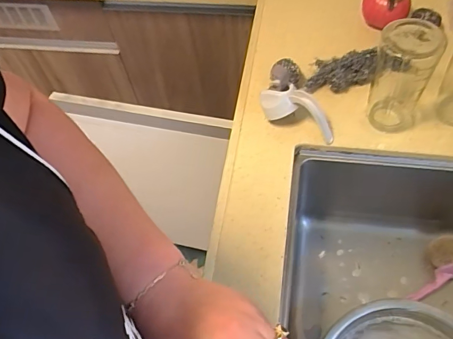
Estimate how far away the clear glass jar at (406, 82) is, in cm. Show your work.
Edge pixels: (417, 18), (394, 132)
Actual size ≈ 18.1 cm
Size in the image = √((417 - 394)² + (132 - 18)²) = 116 px
Focal length ≈ 400 px
Depth = focal length · actual size / size in the image = 400 · 18.1 / 116 = 62.4 cm
